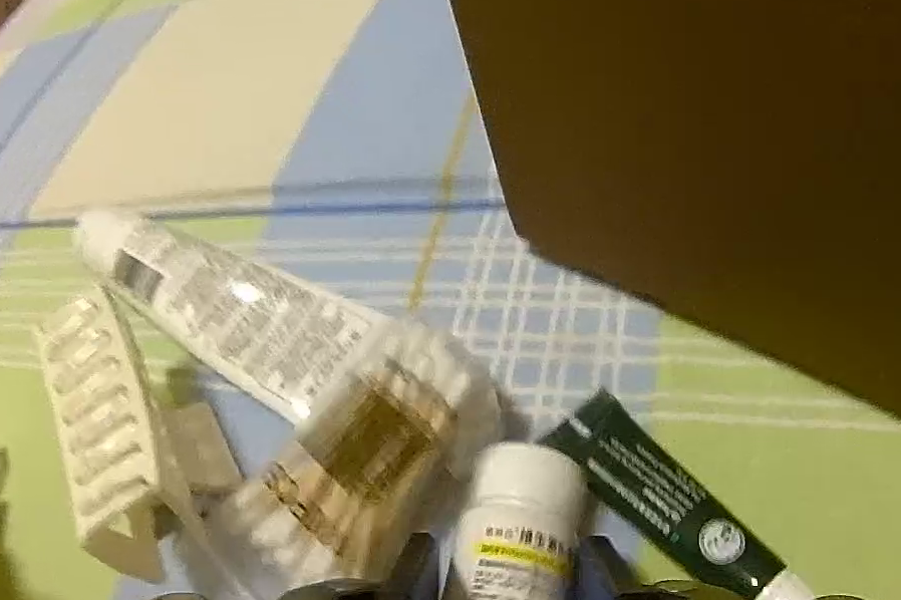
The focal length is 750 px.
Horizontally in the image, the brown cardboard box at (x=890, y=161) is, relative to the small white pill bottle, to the right.
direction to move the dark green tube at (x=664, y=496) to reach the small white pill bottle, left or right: left
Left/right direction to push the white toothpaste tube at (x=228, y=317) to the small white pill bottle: right.
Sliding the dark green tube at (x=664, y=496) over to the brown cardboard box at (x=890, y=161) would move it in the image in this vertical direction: up.
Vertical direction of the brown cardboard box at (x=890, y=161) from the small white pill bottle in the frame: up
